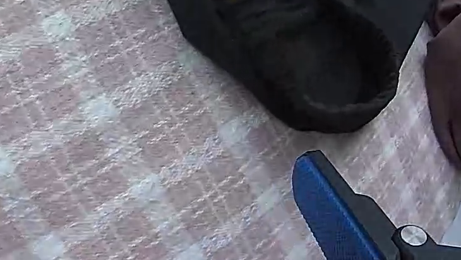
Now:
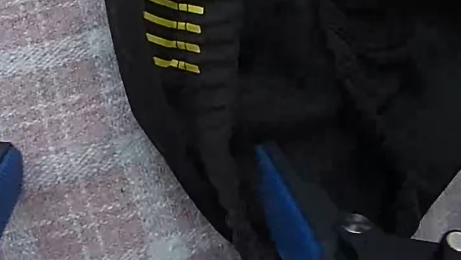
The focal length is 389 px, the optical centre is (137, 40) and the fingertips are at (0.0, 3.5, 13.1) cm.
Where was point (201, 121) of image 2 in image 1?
[245, 26]
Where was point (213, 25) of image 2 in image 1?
out of view
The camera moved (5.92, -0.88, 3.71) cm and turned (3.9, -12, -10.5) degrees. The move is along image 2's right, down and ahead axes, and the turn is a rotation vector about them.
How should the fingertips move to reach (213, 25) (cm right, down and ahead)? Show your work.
Same point in image 1: out of view, so can't triangulate
Estimated depth ≈ 13.9 cm
Right of the camera = (x - centre x) * depth / focal length = (213 - 137) * 13.9 / 389 = 2.7 cm
Down from the camera = (y - centre y) * depth / focal length = (25 - 40) * 13.9 / 389 = -0.5 cm
Offset = (right, down, depth) - fingertips = (2.7, -0.5, 13.9) - (0.0, 3.5, 13.1) = (2.7, -4.0, 0.8) cm
If I closed now, would that point be between the fingertips? no
